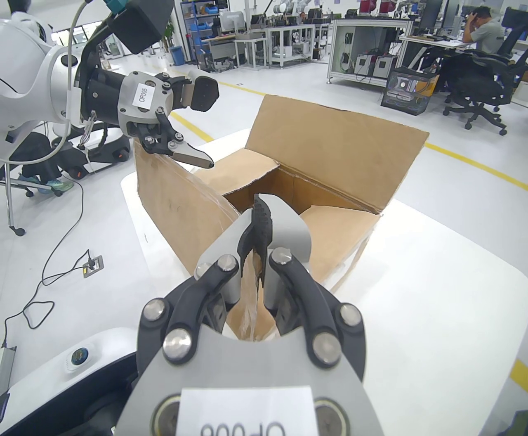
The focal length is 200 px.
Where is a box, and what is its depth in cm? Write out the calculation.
Pixel: (407, 91)
Edges: (387, 84), (430, 96)
Apparent span = √((430 − 387)² + (96 − 84)²) = 45 px
Real span ≈ 49.7 cm
Distance = focal length × real span ÷ apparent span = 200 × 49.7 ÷ 45 = 220.9 cm
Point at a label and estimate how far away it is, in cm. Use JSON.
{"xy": [272, 411], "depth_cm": 4.6}
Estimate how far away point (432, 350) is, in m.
0.28
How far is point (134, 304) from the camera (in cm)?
99.0
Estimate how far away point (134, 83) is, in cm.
22.4
